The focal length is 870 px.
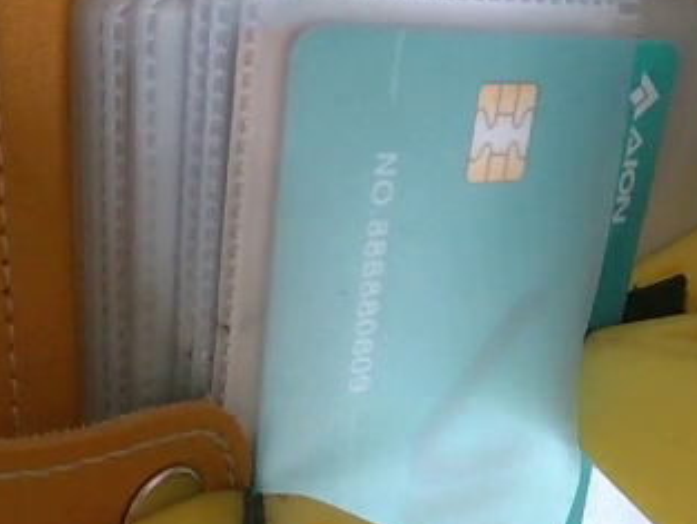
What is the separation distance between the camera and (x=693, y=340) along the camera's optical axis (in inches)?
4.23

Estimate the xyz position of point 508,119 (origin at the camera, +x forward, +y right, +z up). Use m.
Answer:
(0.097, 0.017, 0.016)

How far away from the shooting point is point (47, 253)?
80mm

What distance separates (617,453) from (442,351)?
0.096ft

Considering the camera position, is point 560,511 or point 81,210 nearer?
point 81,210

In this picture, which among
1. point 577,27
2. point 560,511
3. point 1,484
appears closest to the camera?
point 1,484

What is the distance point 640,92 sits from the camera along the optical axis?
0.355 ft

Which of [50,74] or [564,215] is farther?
[564,215]

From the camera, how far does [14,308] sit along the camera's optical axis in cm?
8.0

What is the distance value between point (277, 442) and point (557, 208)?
0.04m

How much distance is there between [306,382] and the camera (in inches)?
3.69

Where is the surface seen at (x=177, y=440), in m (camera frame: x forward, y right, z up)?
(0.083, -0.017, -0.017)

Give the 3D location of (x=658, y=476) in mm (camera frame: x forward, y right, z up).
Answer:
(109, 36, -25)

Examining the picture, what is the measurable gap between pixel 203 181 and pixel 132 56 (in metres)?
0.01

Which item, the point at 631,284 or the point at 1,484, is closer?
the point at 1,484

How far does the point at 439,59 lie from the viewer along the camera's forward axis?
3.53 inches

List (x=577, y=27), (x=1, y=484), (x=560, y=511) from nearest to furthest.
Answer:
(x=1, y=484), (x=577, y=27), (x=560, y=511)

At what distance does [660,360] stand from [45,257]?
71 mm

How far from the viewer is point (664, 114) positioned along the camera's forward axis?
0.367 ft

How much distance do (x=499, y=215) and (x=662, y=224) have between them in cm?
4.2

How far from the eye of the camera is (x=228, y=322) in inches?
3.41

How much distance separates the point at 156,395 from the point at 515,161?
0.154 ft

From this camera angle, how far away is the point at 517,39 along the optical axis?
0.10 meters
